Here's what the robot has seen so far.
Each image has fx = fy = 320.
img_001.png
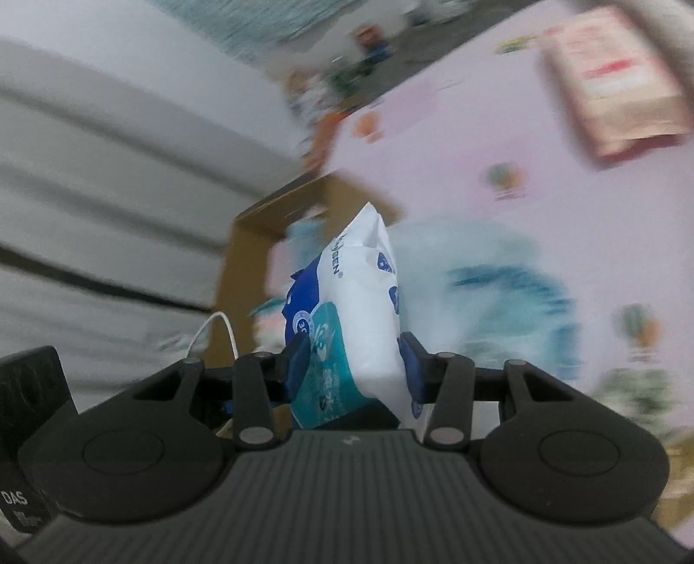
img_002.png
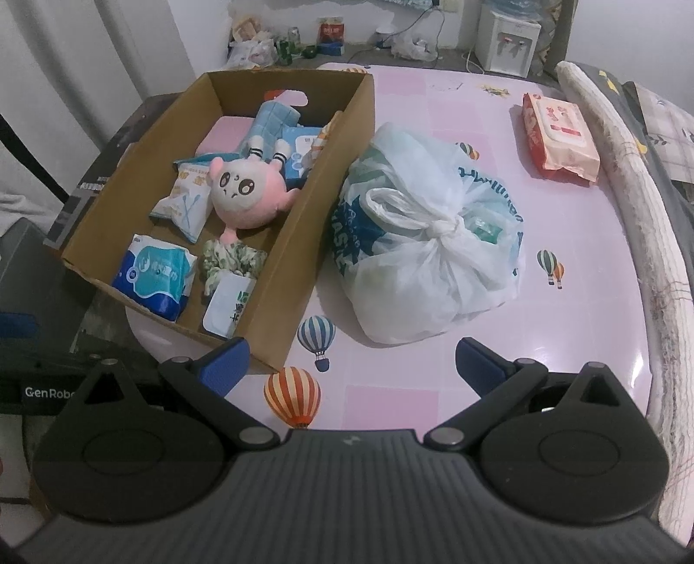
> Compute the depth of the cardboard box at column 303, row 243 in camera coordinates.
31 cm
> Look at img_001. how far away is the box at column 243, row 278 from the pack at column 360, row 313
50 cm
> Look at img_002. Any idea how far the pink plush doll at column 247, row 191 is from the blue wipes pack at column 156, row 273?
15 cm
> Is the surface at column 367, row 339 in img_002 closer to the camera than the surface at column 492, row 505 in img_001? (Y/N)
N
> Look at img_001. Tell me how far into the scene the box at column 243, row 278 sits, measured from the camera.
58 cm
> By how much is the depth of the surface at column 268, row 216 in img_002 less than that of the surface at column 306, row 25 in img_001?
112 cm
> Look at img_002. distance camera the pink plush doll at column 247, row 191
36 cm
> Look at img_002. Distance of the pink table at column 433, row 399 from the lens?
31 cm
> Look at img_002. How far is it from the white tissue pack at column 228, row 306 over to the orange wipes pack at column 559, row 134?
55 cm
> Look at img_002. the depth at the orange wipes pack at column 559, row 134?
42 cm
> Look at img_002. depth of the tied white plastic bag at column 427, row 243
29 cm
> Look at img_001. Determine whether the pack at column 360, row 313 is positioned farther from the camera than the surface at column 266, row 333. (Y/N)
N
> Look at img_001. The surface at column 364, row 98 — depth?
138 cm
